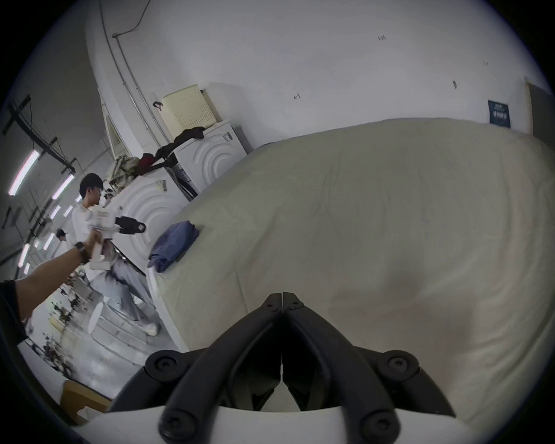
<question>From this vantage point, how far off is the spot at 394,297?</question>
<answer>Approximately 161 millimeters.</answer>
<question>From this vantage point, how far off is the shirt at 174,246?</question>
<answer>Approximately 468 millimeters.</answer>
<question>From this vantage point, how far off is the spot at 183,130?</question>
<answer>Approximately 1133 millimeters.</answer>
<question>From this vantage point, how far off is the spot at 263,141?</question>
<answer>Approximately 1368 millimeters.</answer>
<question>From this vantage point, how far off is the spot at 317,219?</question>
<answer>Approximately 332 millimeters.</answer>
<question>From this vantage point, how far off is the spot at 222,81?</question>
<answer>Approximately 1076 millimeters.</answer>
